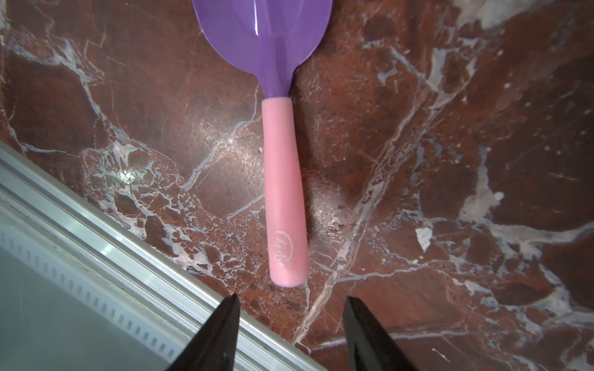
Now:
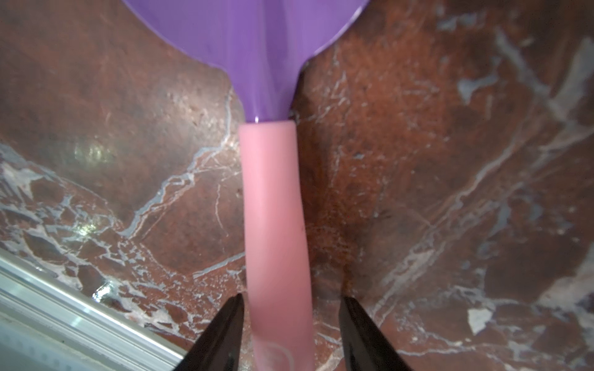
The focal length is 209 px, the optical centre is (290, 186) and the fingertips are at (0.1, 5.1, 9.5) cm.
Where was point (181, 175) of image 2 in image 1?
[225, 140]
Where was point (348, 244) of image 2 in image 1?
[329, 182]
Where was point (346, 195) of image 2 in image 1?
[325, 146]
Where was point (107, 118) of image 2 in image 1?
[185, 107]
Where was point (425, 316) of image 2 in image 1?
[387, 238]
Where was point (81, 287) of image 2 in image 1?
[145, 236]
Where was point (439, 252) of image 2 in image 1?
[387, 183]
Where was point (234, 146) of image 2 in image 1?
[258, 119]
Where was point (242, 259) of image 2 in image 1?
[260, 200]
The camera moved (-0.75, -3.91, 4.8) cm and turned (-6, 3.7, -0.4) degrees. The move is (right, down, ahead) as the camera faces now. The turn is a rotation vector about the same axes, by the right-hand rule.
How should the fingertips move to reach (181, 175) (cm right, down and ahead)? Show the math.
Match in image 1: (225, 140)
Lens distortion: small
Corrected for the turn = (225, 140) rotated by (6, -3.7, 0.4) degrees = (208, 115)
Shift in y = 115 - 175 = -60 px
Pixels from centre = 115 - 186 = -71 px
Depth = (focal length * move down - pixels from centre * move ahead) / shift = (209 * (-3.91) - (-71) * 4.8) / (-60) = (-817.19 - (-340.8)) / (-60) = -476.39 / (-60) = 7.9 cm
Right of the camera = (x - centre x) * depth / focal length = (181 - 290) * 7.9 / 209 = -4.1 cm
Down from the camera = (y - centre y) * depth / focal length = (175 - 186) * 7.9 / 209 = -0.4 cm
From the fingertips = (right, down, depth) - fingertips = (-4.1, -0.4, 7.9) - (0.1, 5.1, 9.5) = (-4.2, -5.5, -1.6) cm
Between the fingers? no
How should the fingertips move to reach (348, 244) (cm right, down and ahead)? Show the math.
Match in image 1: (329, 182)
Lens distortion: small
Corrected for the turn = (329, 182) rotated by (6, -3.7, 0.4) degrees = (316, 160)
Shift in y = 160 - 244 = -84 px
Pixels from centre = 160 - 186 = -26 px
Depth = (focal length * move down - pixels from centre * move ahead) / shift = (209 * (-3.91) - (-26) * 4.8) / (-84) = (-817.19 - (-124.8)) / (-84) = -692.39 / (-84) = 8.2 cm
Right of the camera ≈ 2.3 cm
Down from the camera ≈ 2.1 cm
From the fingertips = (right, down, depth) - fingertips = (2.3, 2.1, 8.2) - (0.1, 5.1, 9.5) = (2.2, -3.0, -1.3) cm
Between the fingers? no
